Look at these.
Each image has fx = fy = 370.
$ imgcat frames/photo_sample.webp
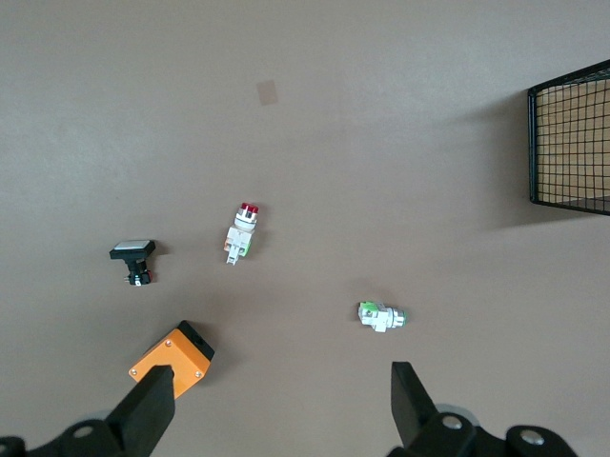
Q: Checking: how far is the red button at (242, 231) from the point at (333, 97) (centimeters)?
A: 21.5
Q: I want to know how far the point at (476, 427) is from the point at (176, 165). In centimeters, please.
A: 48.2
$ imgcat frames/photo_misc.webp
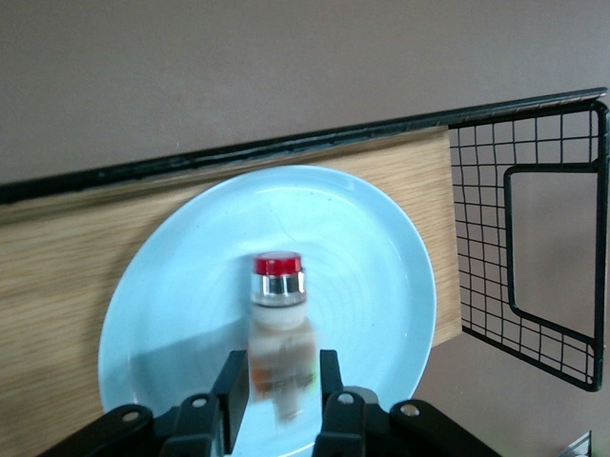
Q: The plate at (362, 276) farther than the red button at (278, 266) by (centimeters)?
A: 5.4
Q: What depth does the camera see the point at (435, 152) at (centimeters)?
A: 24.5
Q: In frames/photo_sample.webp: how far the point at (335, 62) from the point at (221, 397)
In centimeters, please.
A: 51.6
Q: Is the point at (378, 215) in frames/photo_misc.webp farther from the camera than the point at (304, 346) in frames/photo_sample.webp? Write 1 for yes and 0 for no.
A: 0
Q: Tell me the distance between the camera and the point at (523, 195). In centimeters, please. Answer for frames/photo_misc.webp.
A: 48.5
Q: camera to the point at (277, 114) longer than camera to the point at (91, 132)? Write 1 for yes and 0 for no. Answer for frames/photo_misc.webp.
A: 1
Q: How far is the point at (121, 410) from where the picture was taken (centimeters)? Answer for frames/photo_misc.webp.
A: 11.0
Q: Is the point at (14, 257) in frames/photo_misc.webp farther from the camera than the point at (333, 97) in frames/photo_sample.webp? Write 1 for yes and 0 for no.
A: 0
